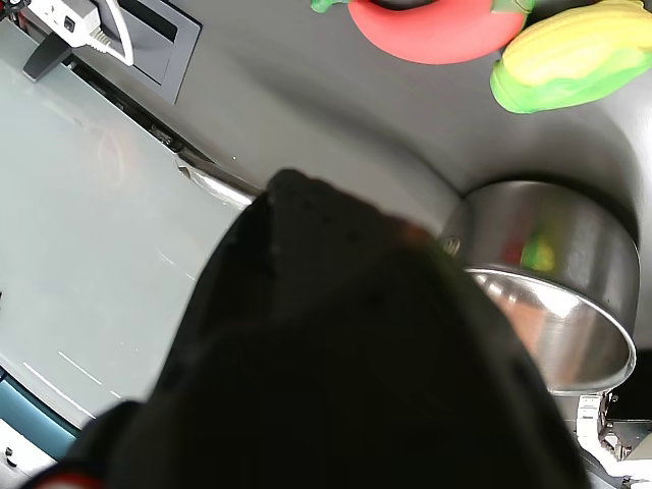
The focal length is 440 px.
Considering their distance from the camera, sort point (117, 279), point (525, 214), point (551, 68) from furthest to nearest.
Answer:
point (117, 279) → point (525, 214) → point (551, 68)

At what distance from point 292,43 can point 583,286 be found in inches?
10.78

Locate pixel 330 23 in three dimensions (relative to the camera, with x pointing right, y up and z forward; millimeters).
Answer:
(11, 160, 282)

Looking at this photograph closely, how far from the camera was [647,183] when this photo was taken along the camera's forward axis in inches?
9.25

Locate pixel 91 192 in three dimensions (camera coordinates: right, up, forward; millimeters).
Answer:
(-274, 68, 477)

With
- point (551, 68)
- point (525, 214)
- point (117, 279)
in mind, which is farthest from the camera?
point (117, 279)

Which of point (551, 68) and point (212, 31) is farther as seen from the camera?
point (212, 31)

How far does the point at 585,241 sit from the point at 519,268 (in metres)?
0.06

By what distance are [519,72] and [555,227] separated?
11.5 centimetres

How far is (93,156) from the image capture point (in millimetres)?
483

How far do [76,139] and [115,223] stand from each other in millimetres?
124

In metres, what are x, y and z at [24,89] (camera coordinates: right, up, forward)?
(-0.386, 0.211, 0.438)

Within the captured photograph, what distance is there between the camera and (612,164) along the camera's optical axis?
244mm

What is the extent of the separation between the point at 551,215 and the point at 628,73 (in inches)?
5.02

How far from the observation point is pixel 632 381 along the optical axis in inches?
14.41

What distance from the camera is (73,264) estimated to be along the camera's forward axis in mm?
455

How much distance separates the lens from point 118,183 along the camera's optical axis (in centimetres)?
49.7

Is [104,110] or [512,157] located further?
[104,110]

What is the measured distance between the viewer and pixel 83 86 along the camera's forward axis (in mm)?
480

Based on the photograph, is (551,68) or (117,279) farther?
(117,279)

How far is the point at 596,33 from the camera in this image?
151 millimetres

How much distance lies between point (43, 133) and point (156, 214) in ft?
0.63

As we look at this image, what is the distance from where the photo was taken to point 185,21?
33.8 centimetres
